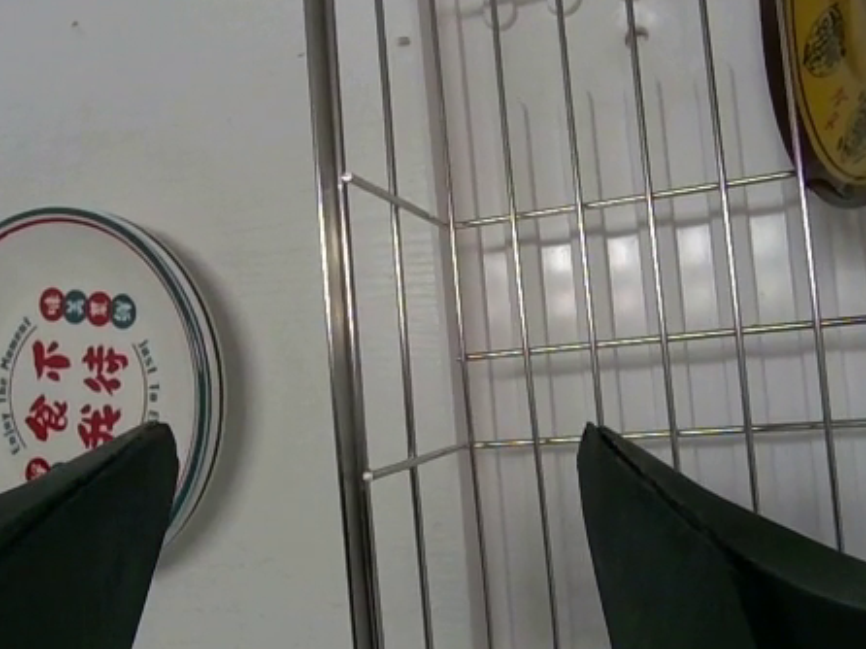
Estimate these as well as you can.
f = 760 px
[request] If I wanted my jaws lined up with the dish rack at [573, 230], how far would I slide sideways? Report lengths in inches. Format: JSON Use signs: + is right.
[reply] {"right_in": 3.0}
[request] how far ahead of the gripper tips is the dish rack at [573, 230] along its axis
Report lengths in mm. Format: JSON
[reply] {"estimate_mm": 168}
